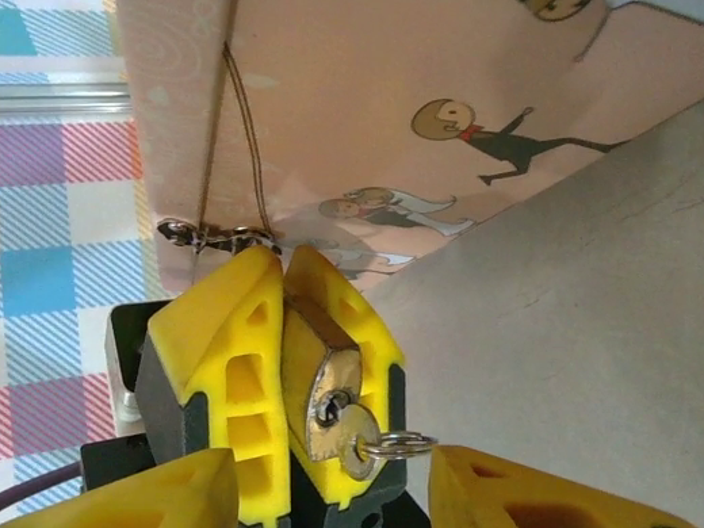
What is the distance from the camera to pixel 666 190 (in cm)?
14.5

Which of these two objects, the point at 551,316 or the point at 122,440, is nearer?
the point at 122,440

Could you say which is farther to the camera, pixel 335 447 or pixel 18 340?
pixel 18 340

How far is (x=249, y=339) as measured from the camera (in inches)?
4.66

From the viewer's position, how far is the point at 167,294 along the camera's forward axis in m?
0.725

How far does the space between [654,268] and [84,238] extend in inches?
28.05

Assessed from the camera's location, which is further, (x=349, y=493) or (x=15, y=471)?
(x=15, y=471)

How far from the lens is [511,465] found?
82 mm

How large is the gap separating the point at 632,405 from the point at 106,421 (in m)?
0.666

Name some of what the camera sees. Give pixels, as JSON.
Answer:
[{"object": "pink tin", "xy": [437, 57]}]

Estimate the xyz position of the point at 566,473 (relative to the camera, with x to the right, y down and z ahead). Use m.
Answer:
(0.077, 0.075, 0.192)

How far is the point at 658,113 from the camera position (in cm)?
13.2

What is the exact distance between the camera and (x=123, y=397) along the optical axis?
183 millimetres

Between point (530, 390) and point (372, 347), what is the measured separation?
0.328ft

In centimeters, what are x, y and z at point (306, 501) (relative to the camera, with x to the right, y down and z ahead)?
(-1.2, 6.4, 14.0)

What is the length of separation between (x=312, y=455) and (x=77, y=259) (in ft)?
2.241

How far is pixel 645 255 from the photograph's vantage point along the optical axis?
6.03 inches

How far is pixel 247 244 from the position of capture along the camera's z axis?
165mm
